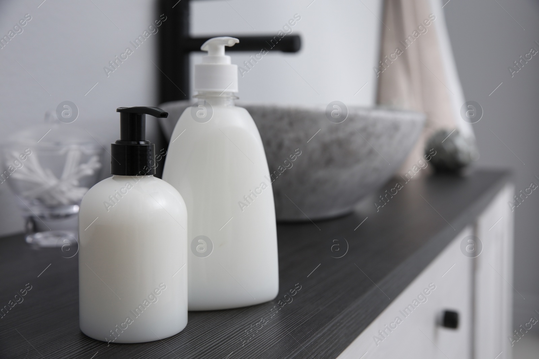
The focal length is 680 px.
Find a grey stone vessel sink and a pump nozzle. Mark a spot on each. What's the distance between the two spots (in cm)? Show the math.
Grey stone vessel sink: at (325, 155), depth ≈ 88.9 cm
Pump nozzle: at (134, 142), depth ≈ 50.4 cm
Gap across the image ≈ 17.3 cm
Depth gap = 88.9 − 50.4 = 38.5 cm
Distance = √(gap across the image² + depth gap²) = √(17.3² + 38.5²) = 42.2 cm
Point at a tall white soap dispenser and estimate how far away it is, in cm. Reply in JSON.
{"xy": [223, 192], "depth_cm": 55.1}
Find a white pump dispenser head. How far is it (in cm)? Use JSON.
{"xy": [217, 67], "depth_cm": 54.1}
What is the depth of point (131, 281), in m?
0.490
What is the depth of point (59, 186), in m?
0.765
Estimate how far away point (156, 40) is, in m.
1.028
